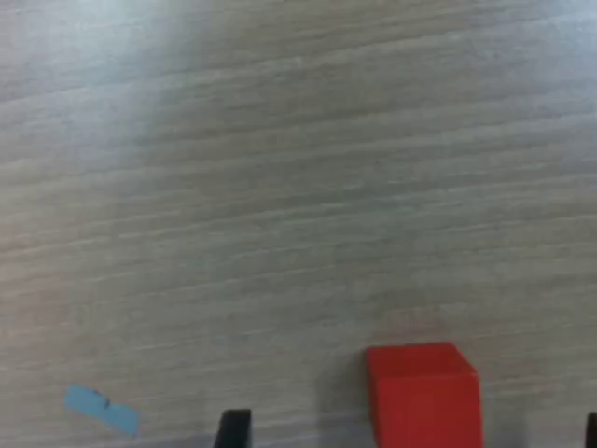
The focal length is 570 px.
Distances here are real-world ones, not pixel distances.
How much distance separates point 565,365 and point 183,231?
0.118 m

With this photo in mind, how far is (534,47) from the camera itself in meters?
0.158

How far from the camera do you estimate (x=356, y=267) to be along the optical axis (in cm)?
16.6

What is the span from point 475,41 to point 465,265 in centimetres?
6.3

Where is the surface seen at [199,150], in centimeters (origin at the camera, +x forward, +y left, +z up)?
(16.3, 2.8, 2.2)

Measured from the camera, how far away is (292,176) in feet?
0.536

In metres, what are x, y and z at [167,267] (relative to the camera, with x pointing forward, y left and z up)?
(0.167, 0.038, -0.012)

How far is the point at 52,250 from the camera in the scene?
167 millimetres

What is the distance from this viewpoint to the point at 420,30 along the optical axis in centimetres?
15.8

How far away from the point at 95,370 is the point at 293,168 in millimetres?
84

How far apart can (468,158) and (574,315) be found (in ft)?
0.180

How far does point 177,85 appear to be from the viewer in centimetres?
16.1

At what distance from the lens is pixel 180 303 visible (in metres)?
0.168

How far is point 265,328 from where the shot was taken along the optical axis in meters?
0.168

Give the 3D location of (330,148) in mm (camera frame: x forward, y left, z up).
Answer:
(162, -9, 22)

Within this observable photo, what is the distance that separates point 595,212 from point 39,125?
0.159 metres

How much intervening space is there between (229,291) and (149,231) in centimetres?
2.9

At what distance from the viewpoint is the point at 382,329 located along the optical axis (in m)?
0.168
